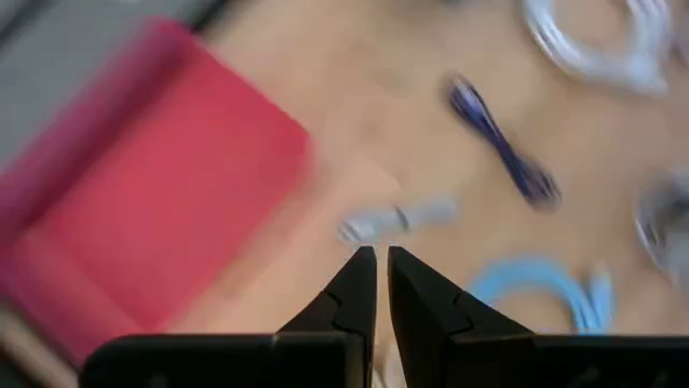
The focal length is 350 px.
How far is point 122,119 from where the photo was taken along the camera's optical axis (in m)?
0.352

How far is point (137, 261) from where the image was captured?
34.3 cm

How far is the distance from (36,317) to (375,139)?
0.370 metres

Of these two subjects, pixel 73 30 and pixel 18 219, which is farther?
pixel 73 30

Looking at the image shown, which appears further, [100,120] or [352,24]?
[352,24]

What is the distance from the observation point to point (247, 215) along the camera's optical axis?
1.139 feet

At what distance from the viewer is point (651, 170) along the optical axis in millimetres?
354

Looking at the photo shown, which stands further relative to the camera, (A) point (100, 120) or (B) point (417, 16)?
(B) point (417, 16)

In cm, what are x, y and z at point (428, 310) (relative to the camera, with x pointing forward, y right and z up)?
(6.8, 1.6, -2.3)

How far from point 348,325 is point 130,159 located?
1.214ft

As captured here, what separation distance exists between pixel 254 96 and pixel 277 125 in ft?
0.130

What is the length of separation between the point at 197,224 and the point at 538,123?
363 millimetres

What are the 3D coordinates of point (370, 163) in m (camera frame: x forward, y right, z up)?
(0.355, 0.027, 0.031)

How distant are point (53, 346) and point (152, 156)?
0.201 meters

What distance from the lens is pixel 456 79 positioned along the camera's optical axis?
1.201ft

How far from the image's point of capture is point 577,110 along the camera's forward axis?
1.188ft

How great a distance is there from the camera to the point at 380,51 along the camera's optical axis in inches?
14.55

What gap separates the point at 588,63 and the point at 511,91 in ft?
0.292

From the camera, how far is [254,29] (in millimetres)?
372

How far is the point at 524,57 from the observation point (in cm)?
36.9

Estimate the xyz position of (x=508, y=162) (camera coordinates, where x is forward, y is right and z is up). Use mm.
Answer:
(351, 165, 32)
